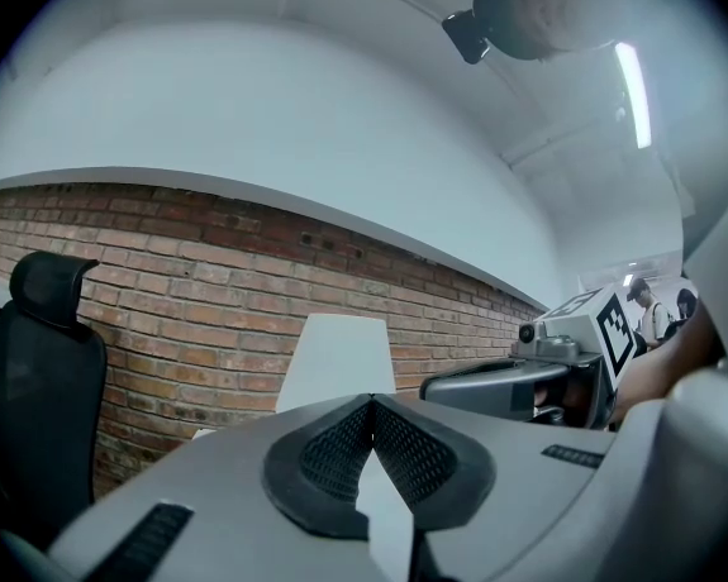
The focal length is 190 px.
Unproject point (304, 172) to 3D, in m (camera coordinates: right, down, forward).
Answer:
(-0.176, -0.350, 0.508)

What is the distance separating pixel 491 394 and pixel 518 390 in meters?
0.019

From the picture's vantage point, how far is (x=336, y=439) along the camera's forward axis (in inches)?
2.73

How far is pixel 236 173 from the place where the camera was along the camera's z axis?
420 millimetres

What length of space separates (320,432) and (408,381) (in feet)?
2.453

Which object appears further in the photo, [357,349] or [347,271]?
[347,271]

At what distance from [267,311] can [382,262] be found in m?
0.453

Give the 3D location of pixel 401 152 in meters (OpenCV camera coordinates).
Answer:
(0.156, -0.598, 0.716)

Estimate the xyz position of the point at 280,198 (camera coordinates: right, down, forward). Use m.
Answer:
(-0.238, -0.267, 0.498)

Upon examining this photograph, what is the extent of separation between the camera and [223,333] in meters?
0.473

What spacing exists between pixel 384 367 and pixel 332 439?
231mm

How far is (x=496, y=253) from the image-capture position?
3.088 feet

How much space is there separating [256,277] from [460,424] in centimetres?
61.0

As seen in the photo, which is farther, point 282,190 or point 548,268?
point 548,268

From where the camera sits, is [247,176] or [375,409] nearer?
[375,409]

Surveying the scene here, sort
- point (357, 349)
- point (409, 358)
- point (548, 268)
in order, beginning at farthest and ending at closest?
point (548, 268) → point (409, 358) → point (357, 349)

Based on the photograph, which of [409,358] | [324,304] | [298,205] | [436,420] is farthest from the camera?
[409,358]

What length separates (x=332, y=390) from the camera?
242mm

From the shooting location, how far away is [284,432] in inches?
2.39

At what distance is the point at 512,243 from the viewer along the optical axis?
108.8 centimetres

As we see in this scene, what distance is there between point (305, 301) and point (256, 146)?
503 mm

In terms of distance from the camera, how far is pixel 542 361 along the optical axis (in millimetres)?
115

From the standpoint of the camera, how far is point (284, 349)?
54.1cm
